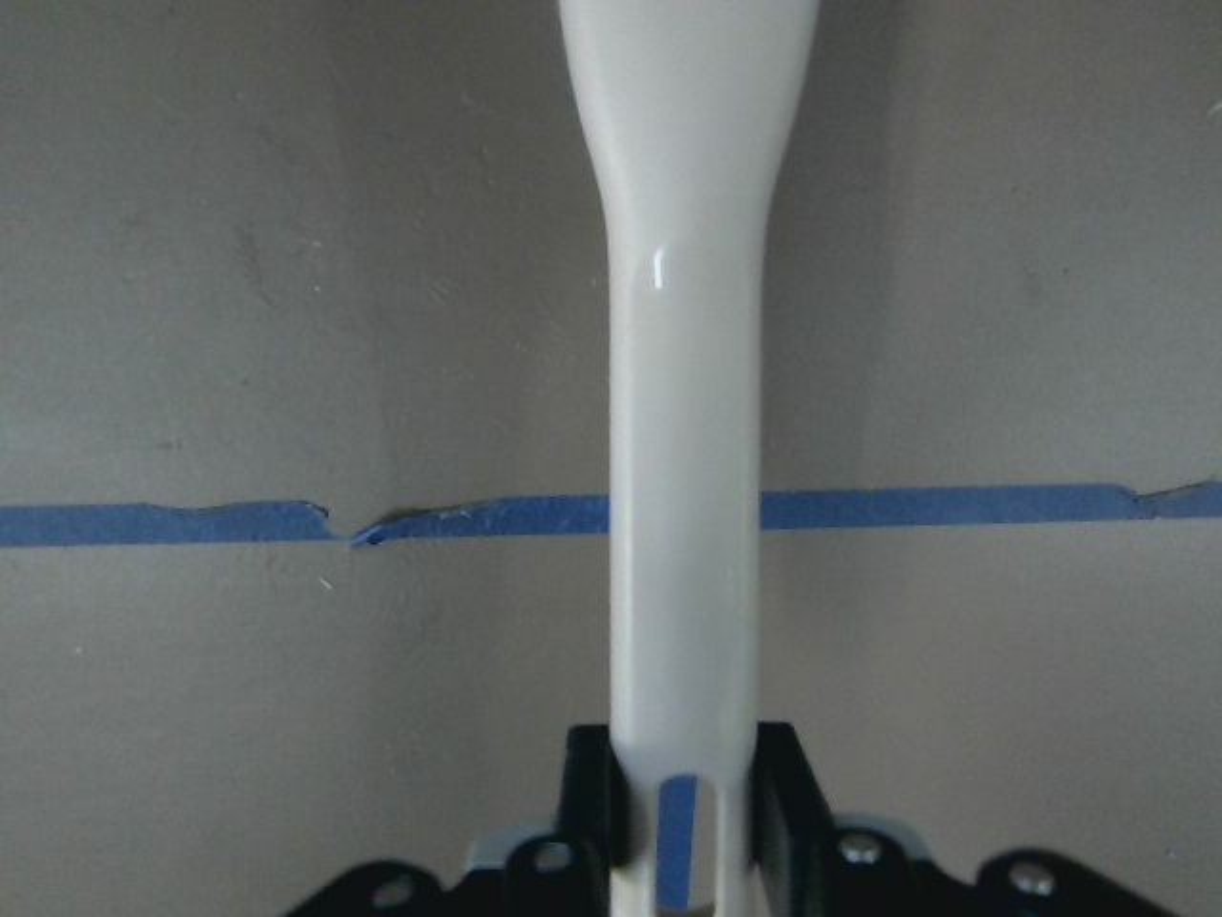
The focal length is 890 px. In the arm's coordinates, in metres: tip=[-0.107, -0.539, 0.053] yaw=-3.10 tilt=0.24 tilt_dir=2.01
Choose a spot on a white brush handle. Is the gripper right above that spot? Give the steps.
White brush handle: at (684, 85)
Where the gripper would land: (681, 780)
Gap right in the picture ≈ 0.001 m
Gap up in the picture ≈ 0.116 m
Picture right, in the arm's axes = (cos(yaw), sin(yaw)) = (cos(-3.10), sin(-3.10)) = (-0.999, -0.042)
Picture up, in the arm's axes = (-sin(yaw), cos(yaw)) = (0.042, -0.999)
Move = gap right · picture right + gap up · picture up = 0.001 · (-0.999, -0.042) + 0.116 · (0.042, -0.999) = (0.004, -0.116) m
Goal = tip + move = (-0.107, -0.539) + (0.004, -0.116) = (-0.103, -0.655) m
Distance to move = √(0.004² + (-0.116)²) = 0.116 m
Lined up (within 0.02 m)? 0.116 ≥ 0.02, so no
